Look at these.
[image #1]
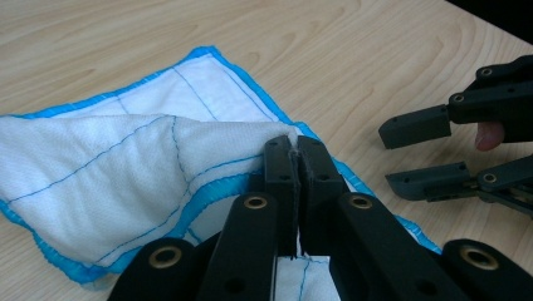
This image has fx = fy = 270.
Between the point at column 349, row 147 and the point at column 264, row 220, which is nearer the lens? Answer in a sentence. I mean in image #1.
Of the point at column 264, row 220 and the point at column 349, row 147, the camera is closer to the point at column 264, row 220.

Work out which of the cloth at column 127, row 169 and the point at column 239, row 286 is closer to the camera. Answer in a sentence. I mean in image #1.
Of the cloth at column 127, row 169 and the point at column 239, row 286, nearest the camera position is the point at column 239, row 286.

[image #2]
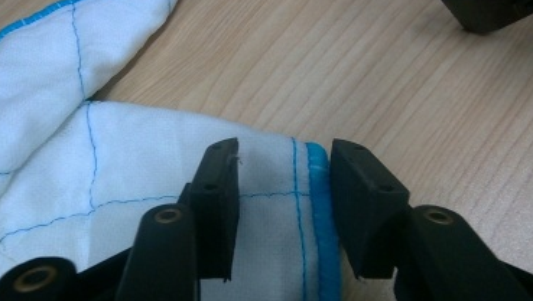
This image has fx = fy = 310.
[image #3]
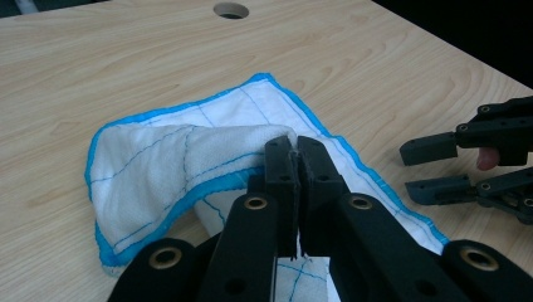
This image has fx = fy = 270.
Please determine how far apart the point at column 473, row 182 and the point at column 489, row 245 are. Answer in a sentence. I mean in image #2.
The actual distance between the point at column 473, row 182 and the point at column 489, row 245 is close to 2.1 cm.

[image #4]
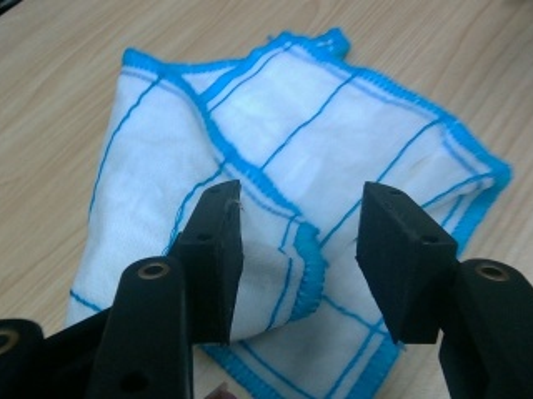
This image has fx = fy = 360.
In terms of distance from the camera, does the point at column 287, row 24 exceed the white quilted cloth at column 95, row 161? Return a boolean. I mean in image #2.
true

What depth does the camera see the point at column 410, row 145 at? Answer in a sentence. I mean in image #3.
In camera coordinates, the point at column 410, row 145 has a depth of 23.4 cm.

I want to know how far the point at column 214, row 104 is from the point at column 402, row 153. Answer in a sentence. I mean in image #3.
The point at column 214, row 104 and the point at column 402, row 153 are 17.3 cm apart.

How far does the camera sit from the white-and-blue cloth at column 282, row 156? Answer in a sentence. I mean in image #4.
The distance between the lens and the white-and-blue cloth at column 282, row 156 is 17.7 cm.

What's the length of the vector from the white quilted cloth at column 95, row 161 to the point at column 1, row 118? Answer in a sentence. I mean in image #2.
In the real scene, the white quilted cloth at column 95, row 161 and the point at column 1, row 118 are separated by 3.8 cm, point to point.

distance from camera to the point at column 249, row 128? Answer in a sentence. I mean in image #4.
The distance between the lens and the point at column 249, row 128 is 18.8 cm.

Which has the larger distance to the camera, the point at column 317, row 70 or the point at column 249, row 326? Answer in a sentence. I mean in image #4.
Of the pair the point at column 317, row 70 and the point at column 249, row 326, the one farther out is the point at column 317, row 70.

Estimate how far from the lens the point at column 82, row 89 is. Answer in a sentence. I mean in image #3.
The distance from the camera to the point at column 82, row 89 is 24.8 cm.

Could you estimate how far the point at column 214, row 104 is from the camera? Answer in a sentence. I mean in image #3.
From the lens, the point at column 214, row 104 is about 25.3 cm away.

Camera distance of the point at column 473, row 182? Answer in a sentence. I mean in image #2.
From where the picture was taken, the point at column 473, row 182 is about 10.6 cm away.

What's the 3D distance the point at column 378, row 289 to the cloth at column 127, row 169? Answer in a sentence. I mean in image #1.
Going straight from the point at column 378, row 289 to the cloth at column 127, row 169 covers 12.5 cm.

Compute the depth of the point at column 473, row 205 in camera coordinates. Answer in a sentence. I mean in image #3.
The point at column 473, row 205 is at a depth of 22.9 cm.

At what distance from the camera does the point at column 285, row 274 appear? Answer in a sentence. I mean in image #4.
The distance from the camera to the point at column 285, row 274 is 13.5 cm.

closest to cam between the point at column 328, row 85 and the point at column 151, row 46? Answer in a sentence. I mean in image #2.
Of the point at column 328, row 85 and the point at column 151, row 46, the camera is closer to the point at column 328, row 85.

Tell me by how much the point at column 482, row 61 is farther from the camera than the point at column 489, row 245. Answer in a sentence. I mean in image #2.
The difference in camera distance, the point at column 482, row 61 minus the point at column 489, row 245, is 2.7 cm.

